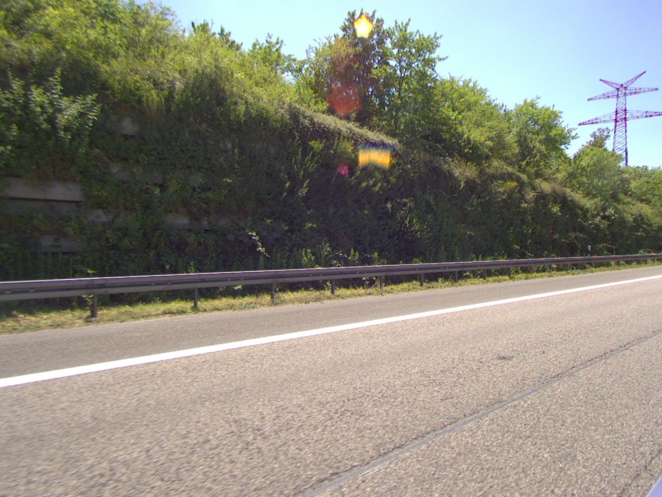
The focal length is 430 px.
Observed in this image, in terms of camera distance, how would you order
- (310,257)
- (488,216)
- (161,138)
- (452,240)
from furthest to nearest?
(488,216)
(452,240)
(310,257)
(161,138)

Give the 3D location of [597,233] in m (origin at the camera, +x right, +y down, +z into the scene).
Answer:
(19.42, -1.04, 31.09)

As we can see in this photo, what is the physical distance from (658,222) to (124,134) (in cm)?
4736

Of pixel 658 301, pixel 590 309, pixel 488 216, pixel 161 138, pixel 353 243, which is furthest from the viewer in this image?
pixel 488 216

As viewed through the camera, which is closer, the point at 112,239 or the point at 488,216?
the point at 112,239

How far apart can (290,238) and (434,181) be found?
8.63 m

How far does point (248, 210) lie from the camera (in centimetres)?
1380

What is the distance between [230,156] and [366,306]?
22.2ft

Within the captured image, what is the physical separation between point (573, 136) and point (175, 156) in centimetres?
3944

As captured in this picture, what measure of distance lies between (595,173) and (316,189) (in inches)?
1218

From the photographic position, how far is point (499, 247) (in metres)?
21.7

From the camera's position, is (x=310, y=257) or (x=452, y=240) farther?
(x=452, y=240)

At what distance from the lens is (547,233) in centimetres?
2562

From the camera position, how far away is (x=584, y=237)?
1131 inches

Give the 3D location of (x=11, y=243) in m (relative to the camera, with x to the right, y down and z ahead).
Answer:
(-6.60, -0.09, 9.14)

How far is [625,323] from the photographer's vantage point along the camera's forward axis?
25.2ft

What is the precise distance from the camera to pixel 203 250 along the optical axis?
12.6m

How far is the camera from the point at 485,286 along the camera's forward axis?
14.1m

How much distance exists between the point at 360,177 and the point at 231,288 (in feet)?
23.3

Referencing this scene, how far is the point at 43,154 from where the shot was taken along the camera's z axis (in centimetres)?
1064

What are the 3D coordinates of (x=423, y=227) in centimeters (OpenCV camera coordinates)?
(385, -83, 1800)

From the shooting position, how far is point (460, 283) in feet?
48.6

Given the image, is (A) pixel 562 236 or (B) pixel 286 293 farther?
(A) pixel 562 236
